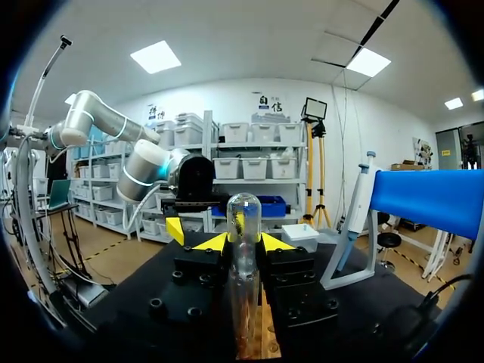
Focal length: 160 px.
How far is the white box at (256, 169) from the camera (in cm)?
176.0
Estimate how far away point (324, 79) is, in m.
2.131
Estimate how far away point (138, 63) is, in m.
1.502
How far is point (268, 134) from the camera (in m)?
1.804
